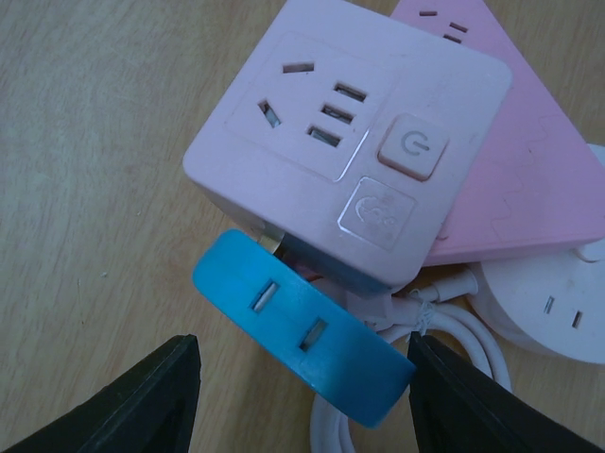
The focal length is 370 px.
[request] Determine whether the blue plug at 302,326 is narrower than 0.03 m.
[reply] Yep
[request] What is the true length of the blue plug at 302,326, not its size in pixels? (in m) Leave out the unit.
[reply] 0.053
